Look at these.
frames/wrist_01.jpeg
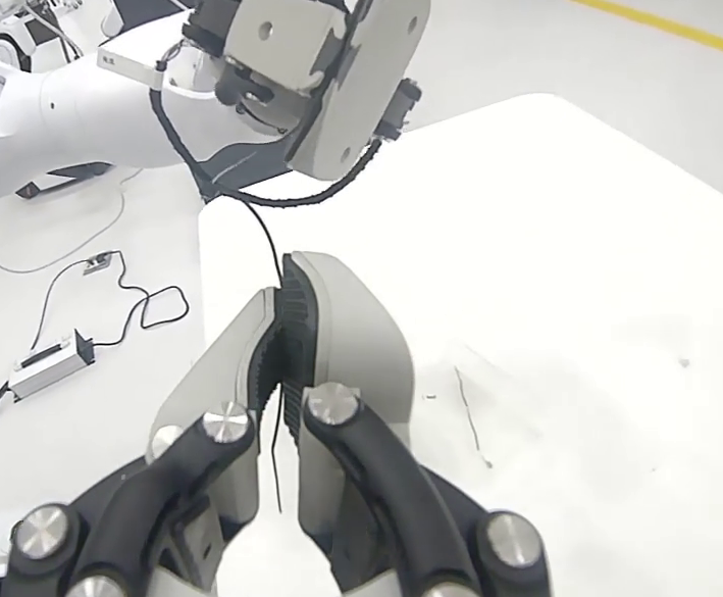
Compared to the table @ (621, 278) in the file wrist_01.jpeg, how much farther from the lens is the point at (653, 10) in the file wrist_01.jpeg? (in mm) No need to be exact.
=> 2200 mm, approximately.
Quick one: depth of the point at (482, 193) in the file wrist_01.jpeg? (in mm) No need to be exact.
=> About 659 mm from the camera.
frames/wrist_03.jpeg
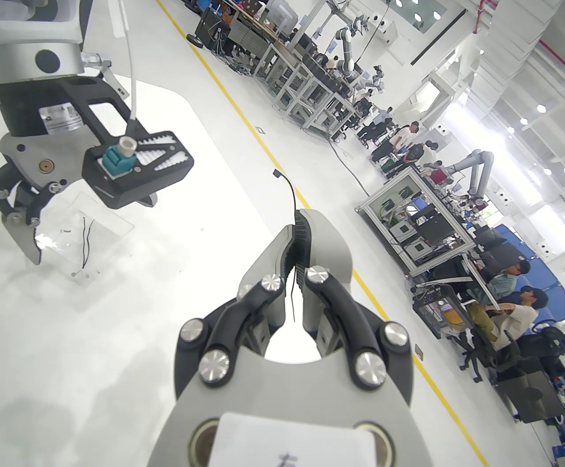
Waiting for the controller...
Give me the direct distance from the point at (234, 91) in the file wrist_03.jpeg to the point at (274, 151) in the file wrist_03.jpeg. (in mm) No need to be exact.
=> Looks like 1209 mm.
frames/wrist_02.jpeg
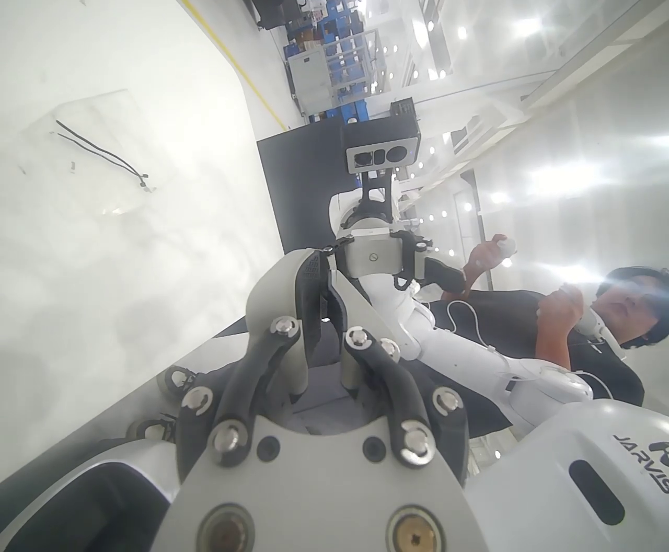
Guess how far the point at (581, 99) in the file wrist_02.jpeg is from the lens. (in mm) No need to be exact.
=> I'd estimate 3212 mm.
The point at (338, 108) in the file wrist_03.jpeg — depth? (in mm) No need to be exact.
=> It's 4282 mm away.
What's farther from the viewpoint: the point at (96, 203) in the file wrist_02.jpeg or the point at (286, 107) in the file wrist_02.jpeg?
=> That would be the point at (286, 107) in the file wrist_02.jpeg.
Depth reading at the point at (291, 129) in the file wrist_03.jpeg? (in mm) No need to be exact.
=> 3578 mm from the camera.
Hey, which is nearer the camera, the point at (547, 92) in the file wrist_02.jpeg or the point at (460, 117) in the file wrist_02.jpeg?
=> The closer one is the point at (547, 92) in the file wrist_02.jpeg.
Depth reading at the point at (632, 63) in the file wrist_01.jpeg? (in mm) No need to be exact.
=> Looks like 2356 mm.
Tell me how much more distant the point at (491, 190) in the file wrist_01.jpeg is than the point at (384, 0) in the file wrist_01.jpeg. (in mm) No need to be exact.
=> About 537 mm.
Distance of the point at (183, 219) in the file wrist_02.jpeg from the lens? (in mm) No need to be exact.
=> I'd estimate 346 mm.
